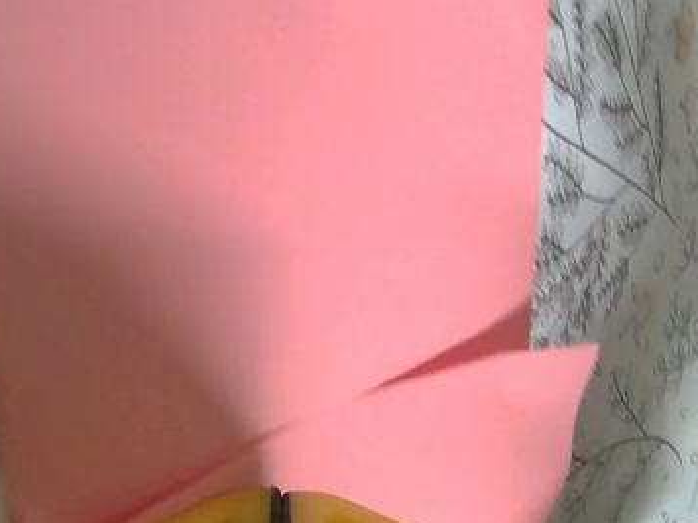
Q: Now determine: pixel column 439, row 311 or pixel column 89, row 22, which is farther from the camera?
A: Pixel column 439, row 311.
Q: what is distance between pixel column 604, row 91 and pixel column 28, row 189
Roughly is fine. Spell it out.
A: Thirteen centimetres.
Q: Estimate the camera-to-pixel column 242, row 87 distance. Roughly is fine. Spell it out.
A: Eight centimetres.
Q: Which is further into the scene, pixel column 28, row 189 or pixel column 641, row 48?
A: Pixel column 641, row 48.
